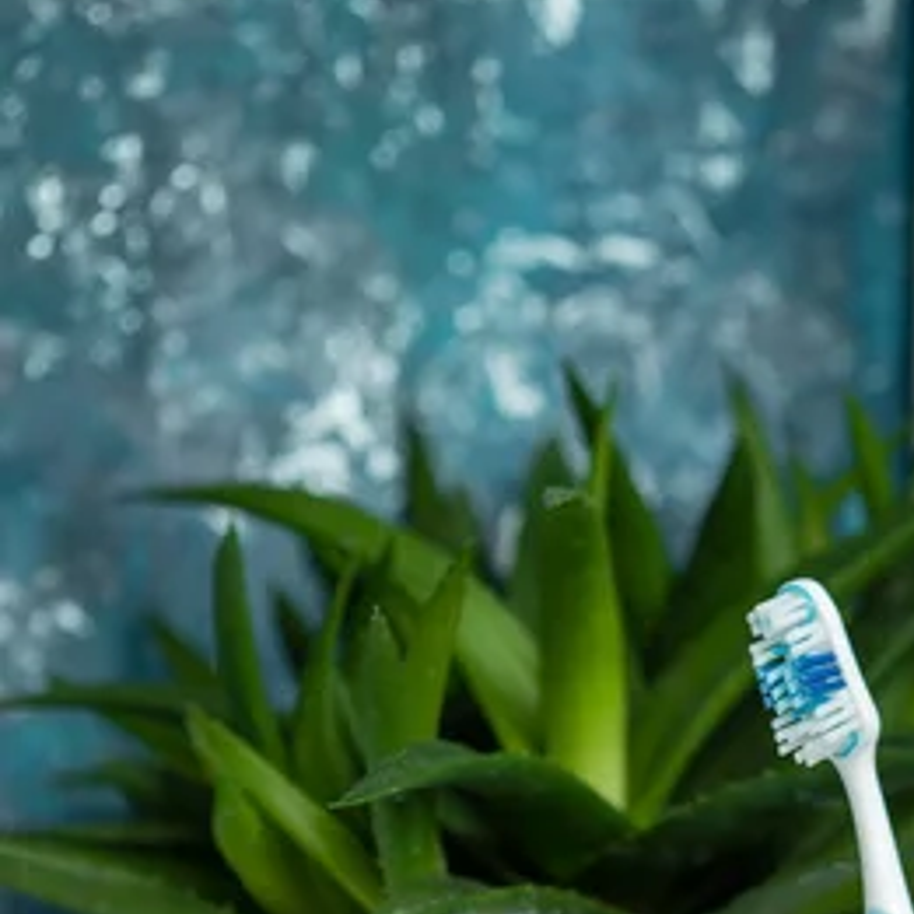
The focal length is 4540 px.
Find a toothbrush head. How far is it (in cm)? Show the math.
Position in the image: (810, 674)
Endpoints: (782, 586), (838, 758)
Size in pixels = sqrt((838 - 782)^2 + (758 - 586)^2) = 181 px
Real size: about 3.2 cm
Distance from the camera = focal length * real size / size in pixels = 4540 * 3.2 / 181 = 80.3 cm
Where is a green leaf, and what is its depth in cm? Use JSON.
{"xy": [845, 576], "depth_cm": 93.1}
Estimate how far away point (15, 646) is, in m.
1.056
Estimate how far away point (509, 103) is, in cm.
107.8
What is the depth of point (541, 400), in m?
1.076
